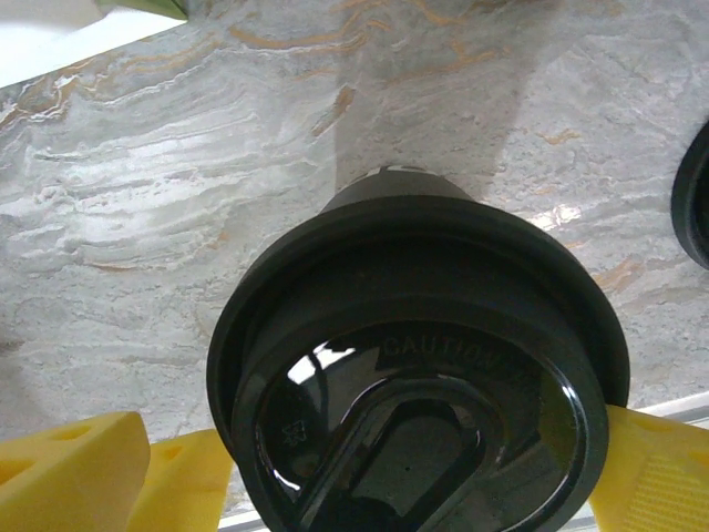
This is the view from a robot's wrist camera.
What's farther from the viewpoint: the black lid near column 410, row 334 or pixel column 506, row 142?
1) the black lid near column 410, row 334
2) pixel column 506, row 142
2
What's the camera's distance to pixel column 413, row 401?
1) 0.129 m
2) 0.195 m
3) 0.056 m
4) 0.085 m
4
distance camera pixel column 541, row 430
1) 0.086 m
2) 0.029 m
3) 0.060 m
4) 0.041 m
1
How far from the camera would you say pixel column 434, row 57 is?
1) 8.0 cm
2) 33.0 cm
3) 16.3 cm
3
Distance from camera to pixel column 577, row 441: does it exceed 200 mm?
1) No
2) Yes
1
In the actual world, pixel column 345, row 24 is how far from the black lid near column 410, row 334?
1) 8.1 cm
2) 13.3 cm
2
